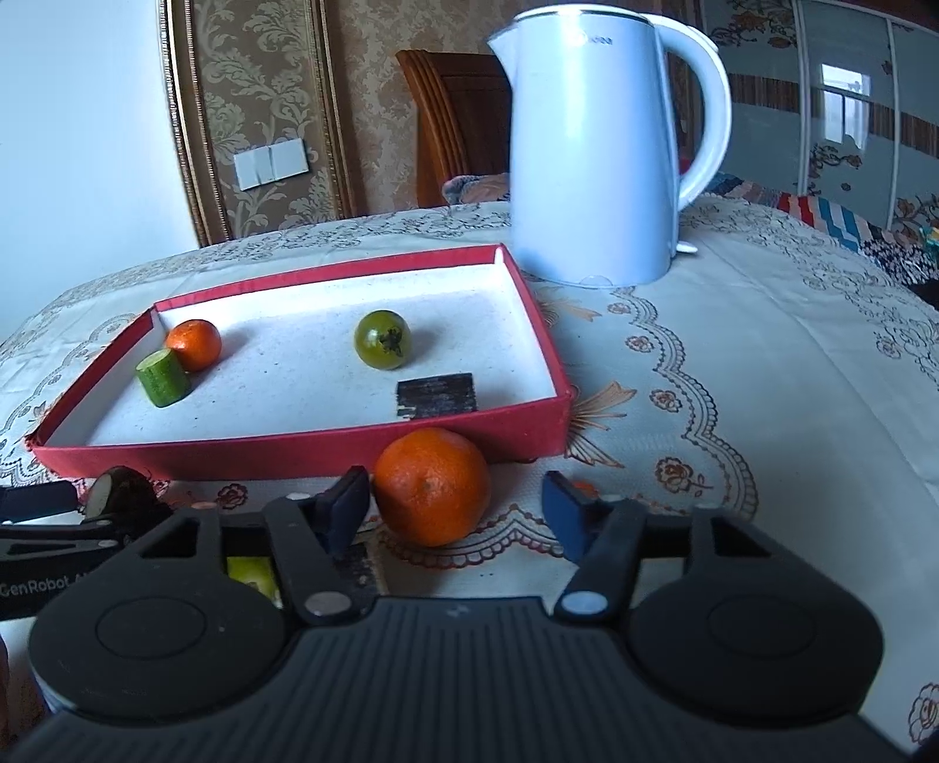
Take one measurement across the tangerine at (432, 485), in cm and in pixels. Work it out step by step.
Real size ≈ 4.3 cm
Opposite edges: (416, 430), (450, 543)
Size in pixels = √((450 − 416)² + (543 − 430)²) = 118 px
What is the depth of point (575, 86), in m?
0.271
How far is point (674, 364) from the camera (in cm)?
23.6
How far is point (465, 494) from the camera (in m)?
0.146
